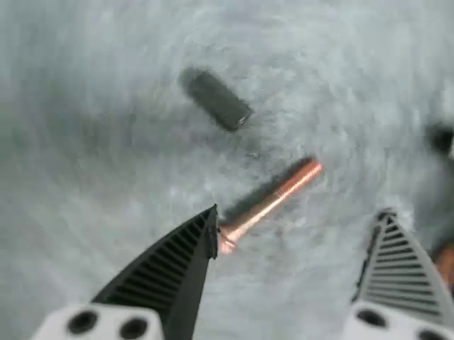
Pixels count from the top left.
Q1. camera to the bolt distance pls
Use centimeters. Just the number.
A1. 17.9

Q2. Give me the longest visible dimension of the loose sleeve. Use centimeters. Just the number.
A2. 4.7

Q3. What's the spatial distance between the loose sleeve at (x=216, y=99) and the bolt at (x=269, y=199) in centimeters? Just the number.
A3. 6.2

